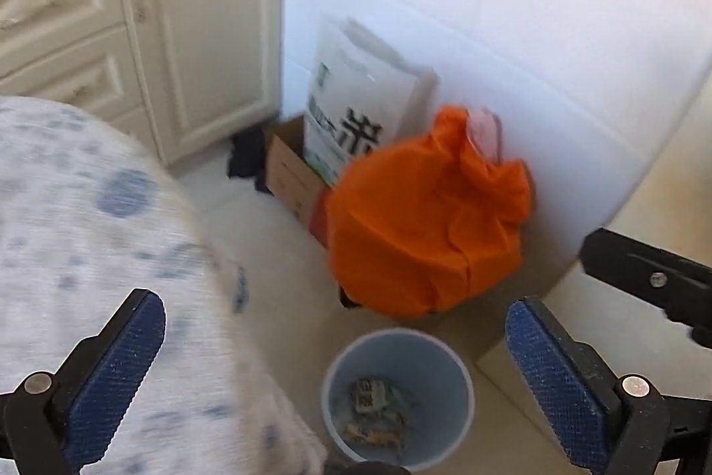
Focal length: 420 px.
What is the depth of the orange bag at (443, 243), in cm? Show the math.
Physical span ≈ 28.8 cm
Endpoints: (385, 148), (475, 295)
Span in pixels = √((475 - 385)² + (295 - 148)²) = 172 px
Distance = focal length · physical span / span in pixels = 420 · 28.8 / 172 = 70.3 cm
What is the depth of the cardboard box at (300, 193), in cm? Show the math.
Physical span ≈ 31.1 cm
Endpoints: (275, 125), (318, 241)
Span in pixels = √((318 - 275)² + (241 - 125)²) = 124 px
Distance = focal length · physical span / span in pixels = 420 · 31.1 / 124 = 105.3 cm
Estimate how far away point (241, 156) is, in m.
1.18
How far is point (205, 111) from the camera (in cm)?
106.7
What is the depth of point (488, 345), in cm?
88.9
